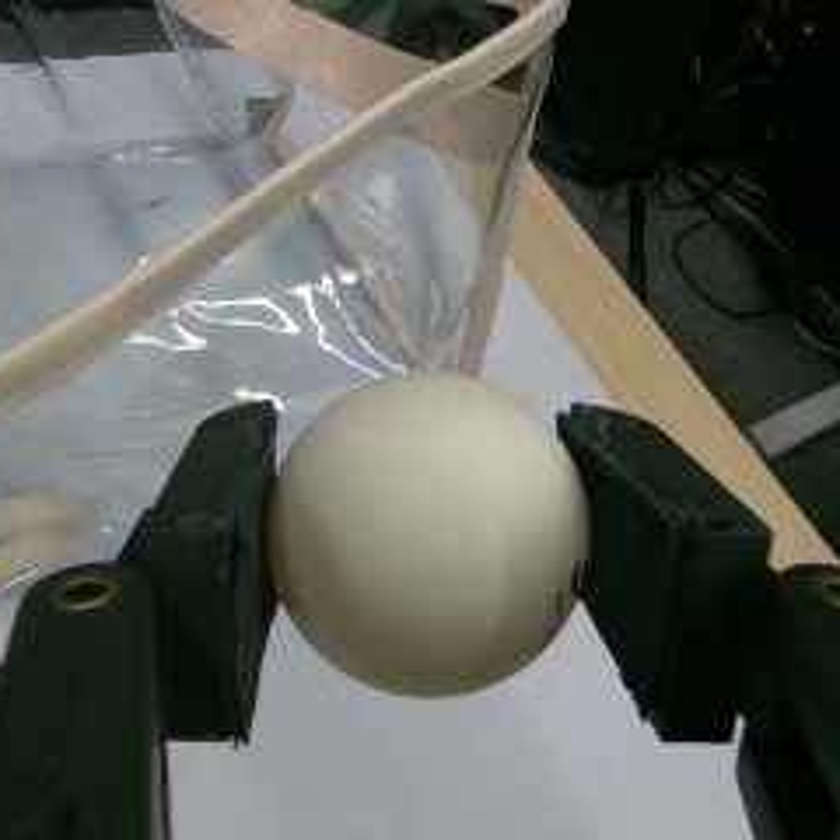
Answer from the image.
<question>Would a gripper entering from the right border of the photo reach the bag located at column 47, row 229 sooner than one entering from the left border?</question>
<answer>no</answer>
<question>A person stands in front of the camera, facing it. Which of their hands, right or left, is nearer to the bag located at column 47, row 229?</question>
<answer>right</answer>
